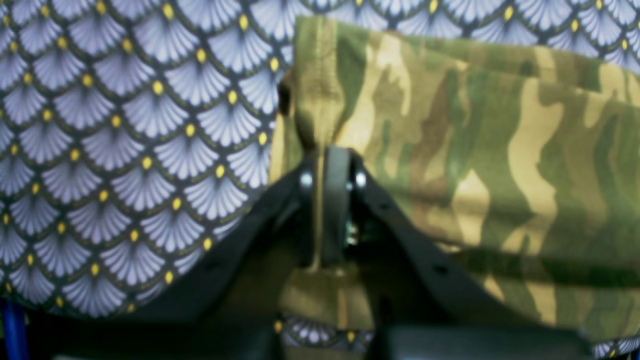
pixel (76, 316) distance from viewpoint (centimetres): 14.3
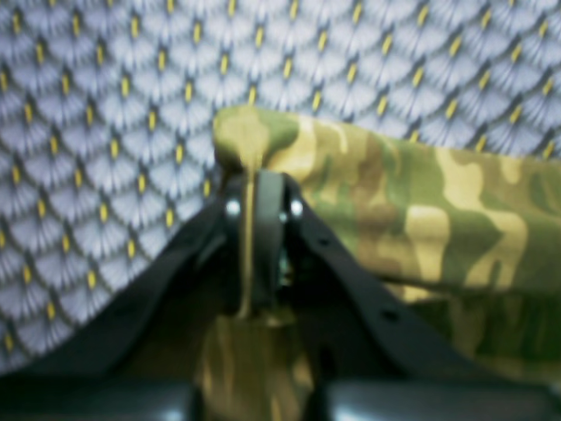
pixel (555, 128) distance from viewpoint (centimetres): 19.2
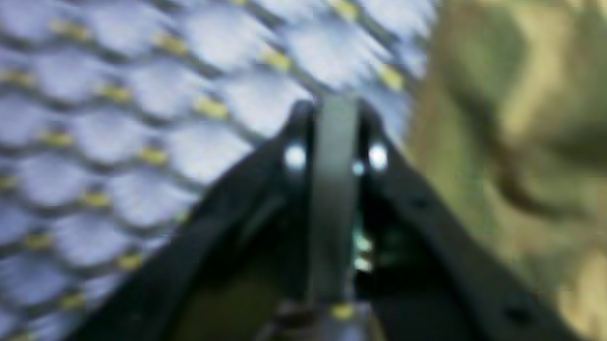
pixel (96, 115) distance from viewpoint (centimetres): 17.6
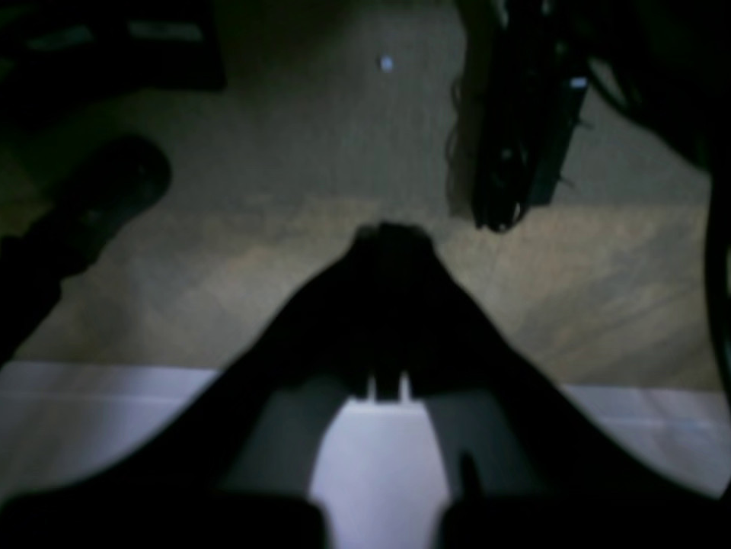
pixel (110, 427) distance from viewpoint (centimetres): 100.2
